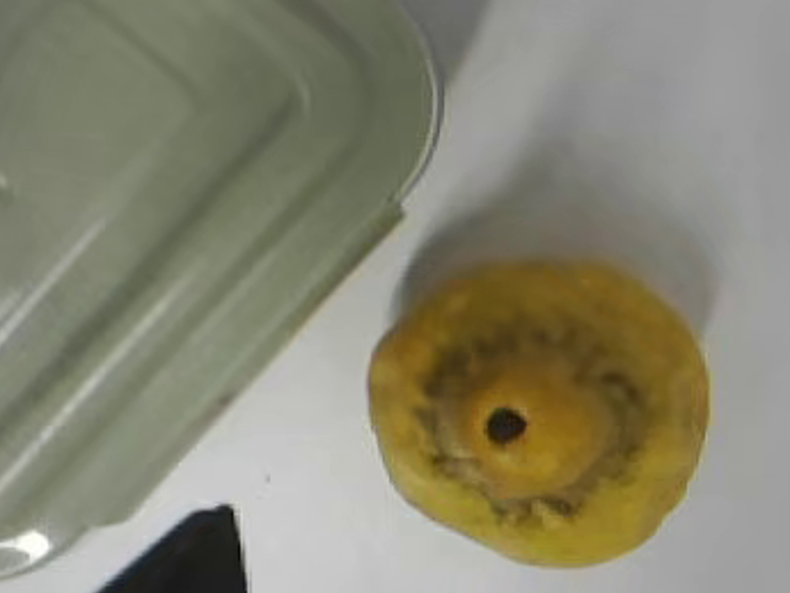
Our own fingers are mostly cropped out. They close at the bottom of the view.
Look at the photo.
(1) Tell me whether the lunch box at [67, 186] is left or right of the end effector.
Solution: Left
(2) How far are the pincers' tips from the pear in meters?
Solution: Approximately 0.071 m
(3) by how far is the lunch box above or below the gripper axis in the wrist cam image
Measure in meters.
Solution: Up: 0.017 m
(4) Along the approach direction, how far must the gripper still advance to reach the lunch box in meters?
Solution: Approximately 0.096 m
